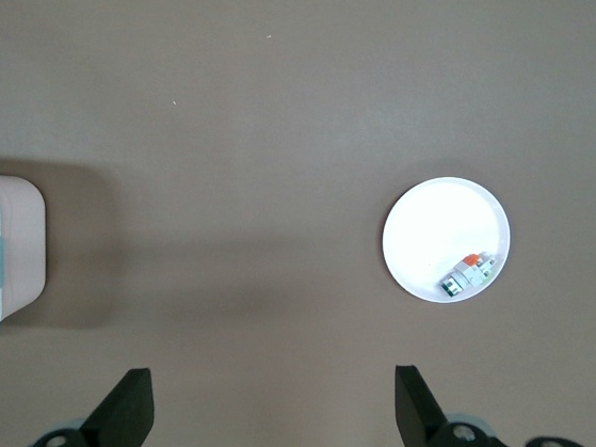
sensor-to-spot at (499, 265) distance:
599 millimeters
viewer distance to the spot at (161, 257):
632 millimeters
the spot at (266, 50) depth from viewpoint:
594 millimeters
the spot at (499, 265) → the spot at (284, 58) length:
435 millimeters
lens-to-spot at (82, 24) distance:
599 millimeters
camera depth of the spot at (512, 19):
577 millimeters
